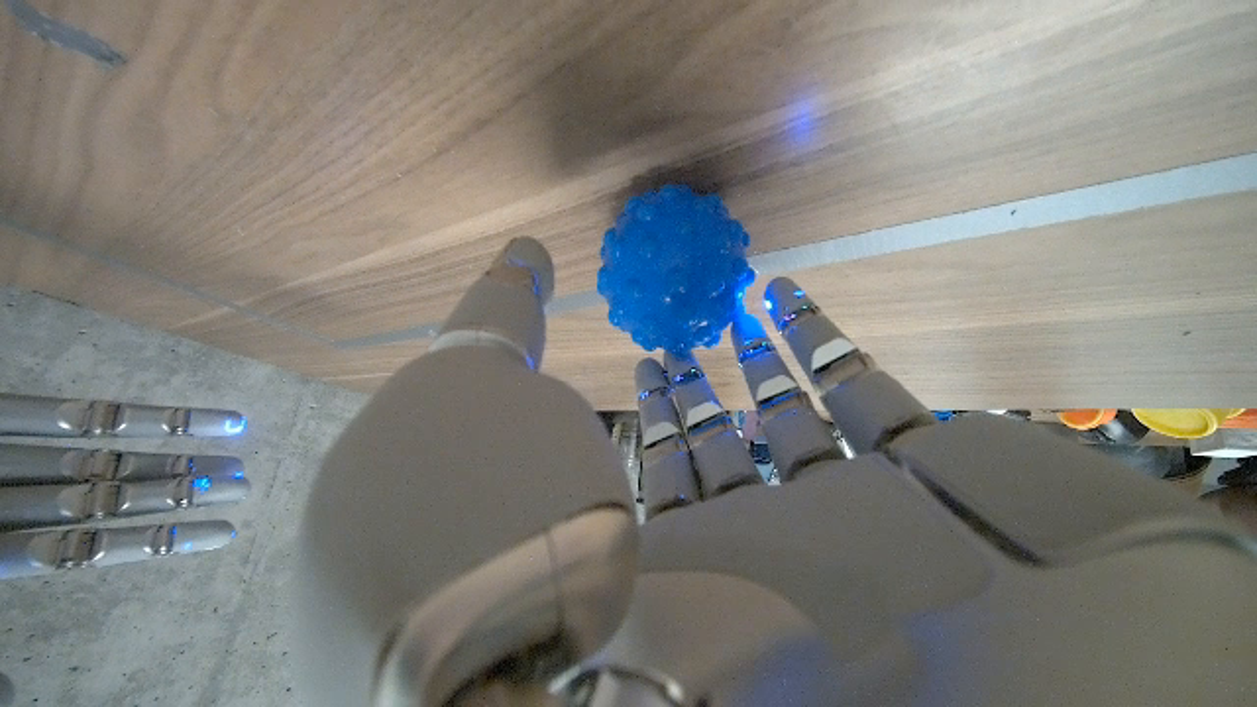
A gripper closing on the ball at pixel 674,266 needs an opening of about 6.2 cm.
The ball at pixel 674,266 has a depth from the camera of 16.5 cm.
